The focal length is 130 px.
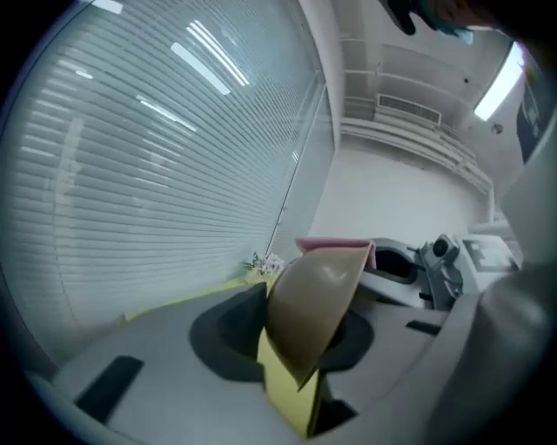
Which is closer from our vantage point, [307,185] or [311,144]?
[311,144]

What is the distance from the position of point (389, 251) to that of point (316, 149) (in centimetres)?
119.8

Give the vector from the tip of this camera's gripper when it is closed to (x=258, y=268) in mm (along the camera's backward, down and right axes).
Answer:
(-458, 157, -102)

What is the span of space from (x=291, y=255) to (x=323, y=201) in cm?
91.3

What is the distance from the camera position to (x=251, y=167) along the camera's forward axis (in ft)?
1.69

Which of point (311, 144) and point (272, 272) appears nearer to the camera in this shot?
point (272, 272)

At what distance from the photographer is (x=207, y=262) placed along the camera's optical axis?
47.1 cm

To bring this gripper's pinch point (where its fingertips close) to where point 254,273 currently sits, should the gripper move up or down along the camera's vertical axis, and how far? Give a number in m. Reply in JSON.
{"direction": "down", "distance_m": 0.181}

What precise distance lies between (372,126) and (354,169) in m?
0.68

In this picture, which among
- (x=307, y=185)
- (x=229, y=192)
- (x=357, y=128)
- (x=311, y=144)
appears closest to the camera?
(x=229, y=192)

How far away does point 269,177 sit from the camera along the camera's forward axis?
0.64m

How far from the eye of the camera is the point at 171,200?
294 millimetres

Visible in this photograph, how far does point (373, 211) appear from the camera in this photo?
5.189ft

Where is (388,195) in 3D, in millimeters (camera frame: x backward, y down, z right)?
(-1538, -378, 1562)

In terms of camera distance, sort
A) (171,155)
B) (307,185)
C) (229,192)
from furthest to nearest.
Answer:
(307,185), (229,192), (171,155)

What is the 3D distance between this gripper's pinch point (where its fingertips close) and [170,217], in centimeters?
37.0

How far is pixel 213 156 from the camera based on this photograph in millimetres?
358

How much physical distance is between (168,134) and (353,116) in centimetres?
250.8

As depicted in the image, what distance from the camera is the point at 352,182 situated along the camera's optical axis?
5.652ft

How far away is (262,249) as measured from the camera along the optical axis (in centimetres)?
81.3

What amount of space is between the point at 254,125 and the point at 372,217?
5.935 ft

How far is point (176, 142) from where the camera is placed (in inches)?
9.78

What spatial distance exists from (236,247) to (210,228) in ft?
0.62

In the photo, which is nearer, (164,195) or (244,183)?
(164,195)

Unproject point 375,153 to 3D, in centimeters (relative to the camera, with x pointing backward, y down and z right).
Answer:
(-165.5, -107.5, 151.7)

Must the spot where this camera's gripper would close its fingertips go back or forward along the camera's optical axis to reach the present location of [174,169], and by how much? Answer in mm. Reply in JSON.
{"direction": "forward", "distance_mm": 162}

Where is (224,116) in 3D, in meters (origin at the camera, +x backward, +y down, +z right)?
(-0.328, -0.327, -0.168)
